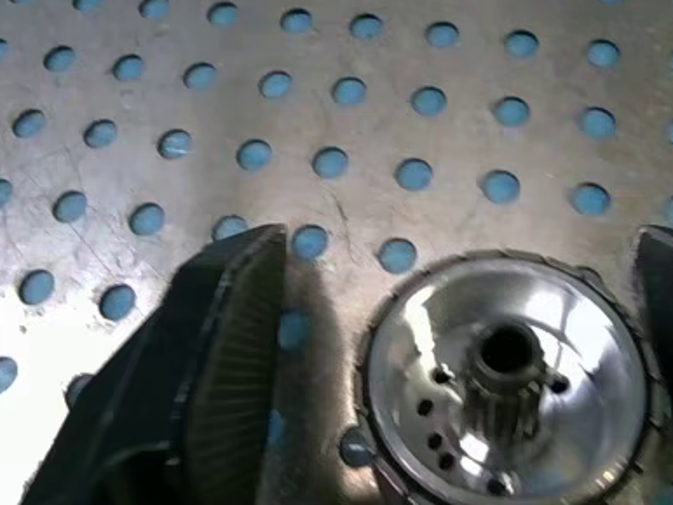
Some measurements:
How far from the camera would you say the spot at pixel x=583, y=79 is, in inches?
Around 4.7 inches

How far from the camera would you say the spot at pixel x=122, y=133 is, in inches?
Around 5.0 inches

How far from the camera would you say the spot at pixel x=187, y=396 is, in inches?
Around 2.6 inches

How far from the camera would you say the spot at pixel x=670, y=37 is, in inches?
Around 4.7 inches

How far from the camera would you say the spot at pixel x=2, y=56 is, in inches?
Around 5.5 inches

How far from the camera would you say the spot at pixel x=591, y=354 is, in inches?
Around 3.3 inches

